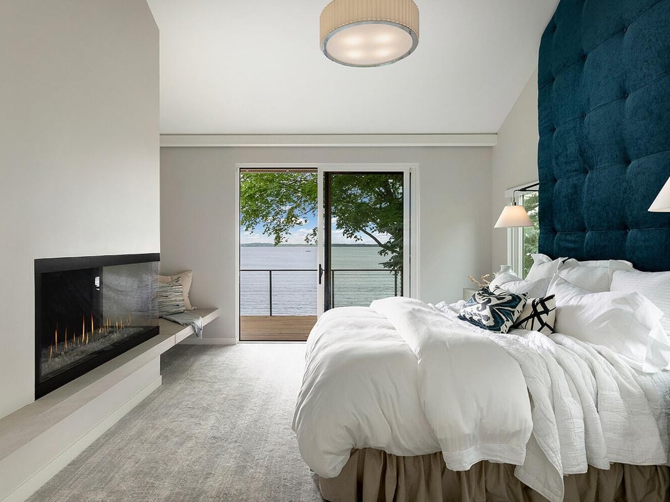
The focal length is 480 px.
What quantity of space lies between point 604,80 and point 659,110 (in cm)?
58

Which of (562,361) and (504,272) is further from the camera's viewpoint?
(504,272)

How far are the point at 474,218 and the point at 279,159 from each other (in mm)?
2314

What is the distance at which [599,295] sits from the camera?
8.32 feet

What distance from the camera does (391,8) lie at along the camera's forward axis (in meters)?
2.29

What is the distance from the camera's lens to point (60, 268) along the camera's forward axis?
244 cm

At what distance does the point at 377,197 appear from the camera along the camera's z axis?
5532 millimetres

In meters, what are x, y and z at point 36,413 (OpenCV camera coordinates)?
(-1.31, 0.71, 2.06)

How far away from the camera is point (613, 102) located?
2996 millimetres

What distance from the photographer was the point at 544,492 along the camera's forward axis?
77.3 inches

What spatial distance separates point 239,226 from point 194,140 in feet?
3.53

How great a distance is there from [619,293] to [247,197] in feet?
17.3

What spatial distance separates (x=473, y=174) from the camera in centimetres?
547

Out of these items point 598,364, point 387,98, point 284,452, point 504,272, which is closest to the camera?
point 598,364

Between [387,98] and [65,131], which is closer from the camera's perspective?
[65,131]

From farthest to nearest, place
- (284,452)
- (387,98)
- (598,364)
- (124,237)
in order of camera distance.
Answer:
(387,98) > (124,237) > (284,452) > (598,364)

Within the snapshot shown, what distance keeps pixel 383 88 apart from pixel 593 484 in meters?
3.58

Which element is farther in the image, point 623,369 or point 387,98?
point 387,98

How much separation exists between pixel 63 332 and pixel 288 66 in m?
2.85

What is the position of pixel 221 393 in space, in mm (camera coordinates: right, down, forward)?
(-882, 1113, 3699)

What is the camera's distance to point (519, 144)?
4.67 m

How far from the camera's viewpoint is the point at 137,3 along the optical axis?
330 centimetres

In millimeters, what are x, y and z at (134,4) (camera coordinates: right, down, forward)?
(-1382, -1703, 3255)
